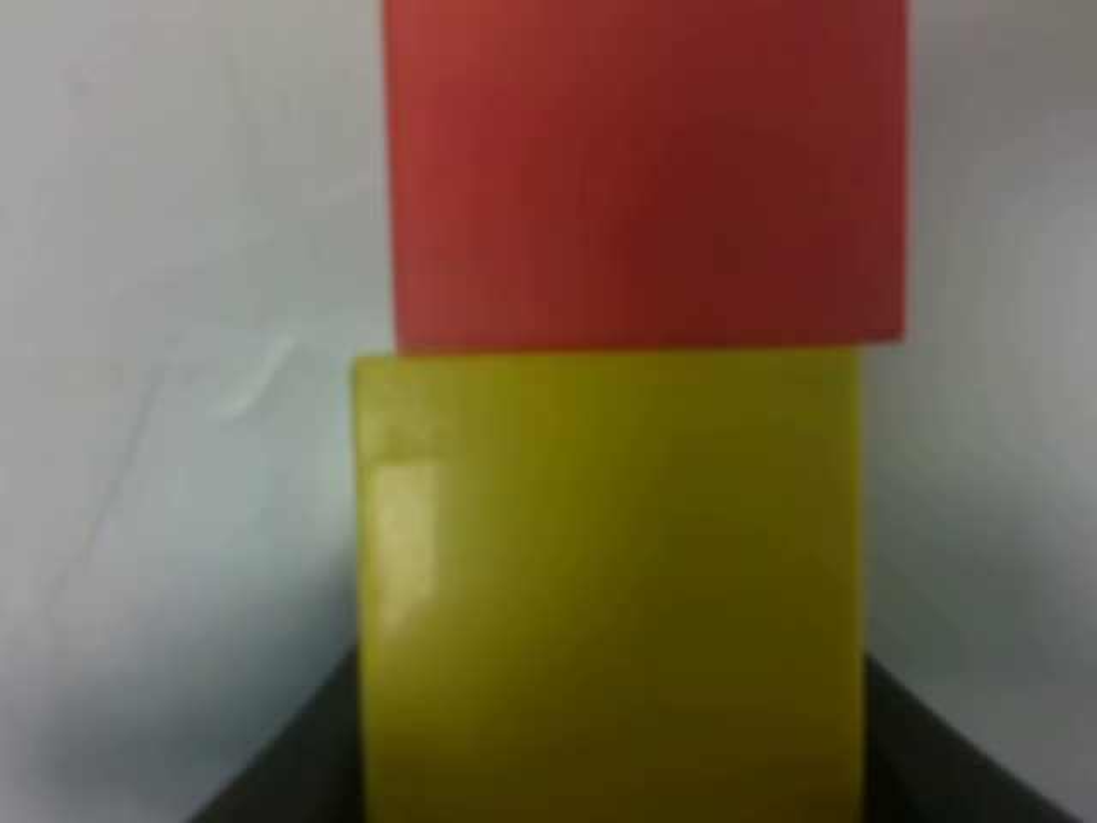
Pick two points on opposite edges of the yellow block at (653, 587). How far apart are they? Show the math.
Physical size ≈ 4.3 cm
Opposite edges: (362, 589), (859, 586)
Size in pixels = sqrt((859 - 362)^2 + (589 - 586)^2) = 497 px
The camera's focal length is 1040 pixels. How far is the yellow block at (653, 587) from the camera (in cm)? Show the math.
Distance = focal length * physical size / size in pixels = 1040 * 4.3 / 497 = 9.0 cm
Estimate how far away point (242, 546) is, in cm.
11.4
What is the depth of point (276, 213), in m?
0.11
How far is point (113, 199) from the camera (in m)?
0.11
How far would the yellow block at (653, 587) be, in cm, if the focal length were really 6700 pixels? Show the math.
Distance = focal length * physical size / size in pixels = 6700 * 4.3 / 497 = 58.0 cm
